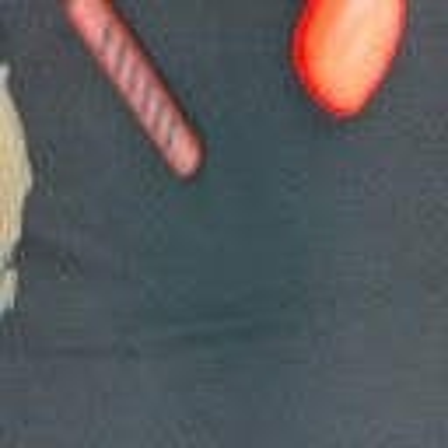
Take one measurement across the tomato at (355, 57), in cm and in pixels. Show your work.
Real span: about 5.3 cm
Opposite edges: (295, 57), (393, 57)
Span in pixels = 393 - 295 = 98 px
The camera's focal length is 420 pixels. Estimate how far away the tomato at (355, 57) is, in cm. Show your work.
Distance = focal length * real span / span in pixels = 420 * 5.3 / 98 = 22.7 cm
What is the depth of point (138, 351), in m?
0.321
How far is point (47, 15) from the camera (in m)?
0.247
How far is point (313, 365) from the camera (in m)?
0.325
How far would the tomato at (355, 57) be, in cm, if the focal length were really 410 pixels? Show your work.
Distance = focal length * real span / span in pixels = 410 * 5.3 / 98 = 22.2 cm
